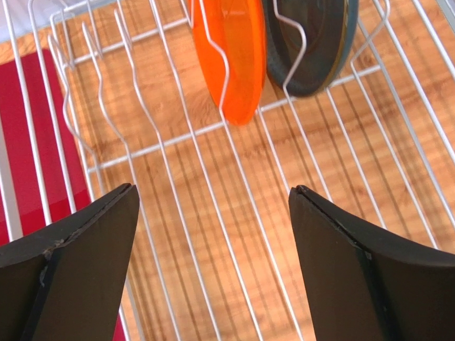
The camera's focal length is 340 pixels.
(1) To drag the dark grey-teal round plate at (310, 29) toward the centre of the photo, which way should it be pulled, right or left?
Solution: left
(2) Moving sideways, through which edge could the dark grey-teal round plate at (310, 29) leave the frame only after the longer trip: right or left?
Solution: left
